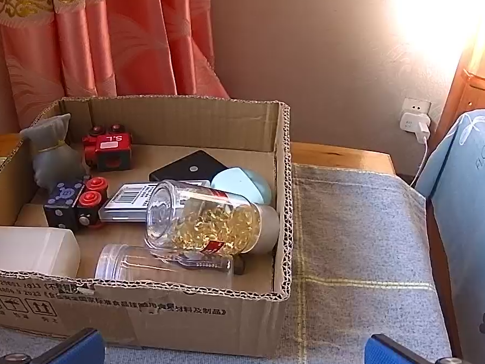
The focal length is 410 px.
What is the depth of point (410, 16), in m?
0.885
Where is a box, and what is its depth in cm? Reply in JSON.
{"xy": [238, 320], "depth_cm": 24.2}
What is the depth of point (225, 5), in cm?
91.1
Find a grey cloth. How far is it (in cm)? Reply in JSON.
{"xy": [362, 266], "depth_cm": 34.9}
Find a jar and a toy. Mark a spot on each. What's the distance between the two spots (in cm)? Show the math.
Jar: pixel (187, 217), depth ≈ 28.1 cm
Toy: pixel (54, 160), depth ≈ 34.6 cm
Offset across the image ≈ 14.7 cm
Depth offset = 34.6 − 28.1 = 6.5 cm
Distance = √(offset across the image² + depth offset²) = √(14.7² + 6.5²) = 16.1 cm
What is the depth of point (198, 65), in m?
0.878
